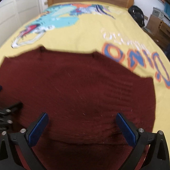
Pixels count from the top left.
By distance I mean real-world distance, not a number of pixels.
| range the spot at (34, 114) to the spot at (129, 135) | 152 mm |
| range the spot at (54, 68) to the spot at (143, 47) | 434 mm |
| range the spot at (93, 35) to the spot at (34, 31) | 368 mm |
